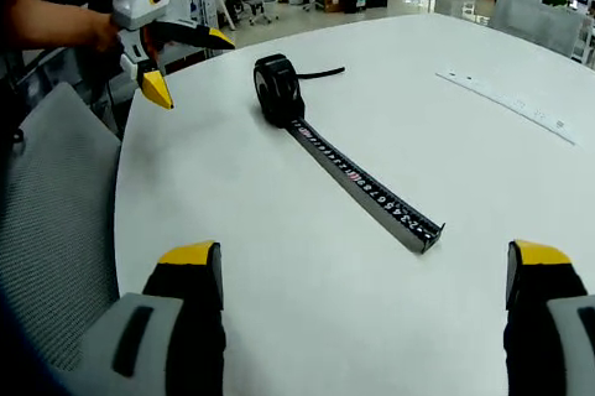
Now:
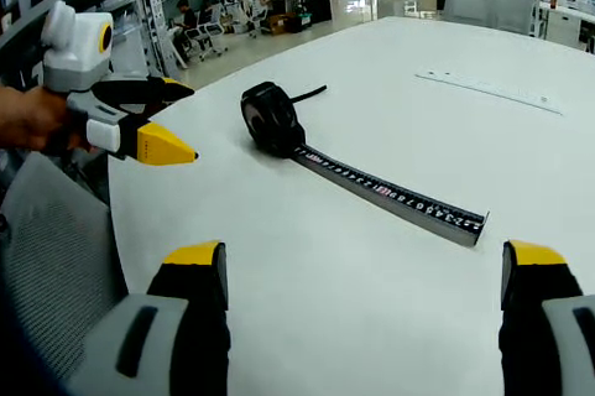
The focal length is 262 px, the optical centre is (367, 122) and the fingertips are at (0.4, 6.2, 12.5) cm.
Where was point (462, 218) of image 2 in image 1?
[418, 223]
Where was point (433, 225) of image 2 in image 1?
[389, 223]
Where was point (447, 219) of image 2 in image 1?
[402, 220]
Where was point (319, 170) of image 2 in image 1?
[306, 144]
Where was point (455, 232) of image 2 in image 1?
[408, 235]
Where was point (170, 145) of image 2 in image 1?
[156, 92]
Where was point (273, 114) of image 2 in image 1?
[277, 85]
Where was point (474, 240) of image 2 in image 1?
[421, 248]
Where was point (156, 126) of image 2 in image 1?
[156, 75]
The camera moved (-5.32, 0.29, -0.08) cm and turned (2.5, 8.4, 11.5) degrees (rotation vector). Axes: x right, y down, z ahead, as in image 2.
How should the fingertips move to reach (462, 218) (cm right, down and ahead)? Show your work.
Match in image 1: (418, 223)
Lens distortion: too large to triangulate
Estimated depth ≈ 20.7 cm
Right of the camera ≈ 8.4 cm
Down from the camera ≈ 8.4 cm
Offset = (right, down, depth) - fingertips = (8.4, 8.4, 20.7) - (0.4, 6.2, 12.5) = (8.0, 2.2, 8.2) cm
Between the fingers? no
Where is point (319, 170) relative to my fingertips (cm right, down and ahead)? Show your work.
Match in image 1: (306, 144)
Lens distortion: small
With the camera's turn undone = (306, 144) rotated by (-2.5, -8.4, -11.5) degrees = (271, 173)
Shift in x = 271 - 319 = -48 px
Pixels from centre = 271 - 367 = -96 px
Depth = (focal length × move right - pixels from centre × move ahead) / shift = (262 × (-5.32) - (-96) × (-0.08)) / (-48) = (-1393.84 - 7.68) / (-48) = -1401.52 / (-48) = 29.2 cm
Right of the camera = (x - centre x) × depth / focal length = (319 - 367) × 29.2 / 262 = -5.3 cm
Down from the camera = (y - centre y) × depth / focal length = (170 - 122) × 29.2 / 262 = 5.3 cm
Offset = (right, down, depth) - fingertips = (-5.3, 5.3, 29.2) - (0.4, 6.2, 12.5) = (-5.7, -0.9, 16.7) cm
Between the fingers? no
